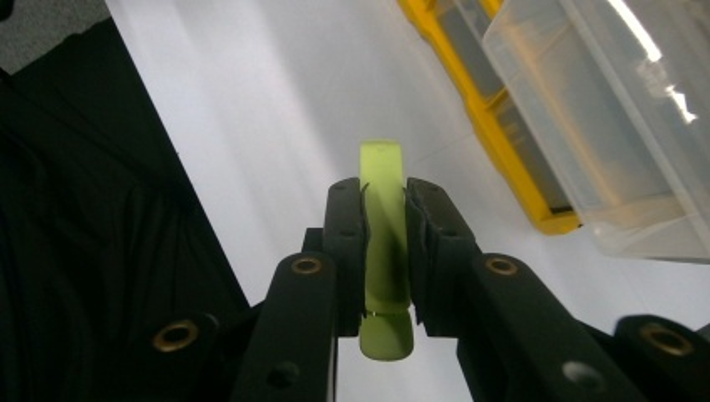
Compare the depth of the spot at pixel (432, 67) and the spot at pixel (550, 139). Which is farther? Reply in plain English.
Of the spot at pixel (432, 67) and the spot at pixel (550, 139), the one farther from the camera is the spot at pixel (432, 67).
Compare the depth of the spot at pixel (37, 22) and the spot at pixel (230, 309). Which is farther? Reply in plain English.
Of the spot at pixel (37, 22) and the spot at pixel (230, 309), the one farther from the camera is the spot at pixel (37, 22).
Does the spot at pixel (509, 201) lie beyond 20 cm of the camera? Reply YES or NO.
YES
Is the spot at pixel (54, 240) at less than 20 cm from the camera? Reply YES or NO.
NO
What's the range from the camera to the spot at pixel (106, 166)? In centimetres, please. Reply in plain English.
The camera is separated from the spot at pixel (106, 166) by 42.1 cm.
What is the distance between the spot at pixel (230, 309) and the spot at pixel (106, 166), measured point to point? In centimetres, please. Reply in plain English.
The real-world distance between the spot at pixel (230, 309) and the spot at pixel (106, 166) is approximately 22.0 cm.
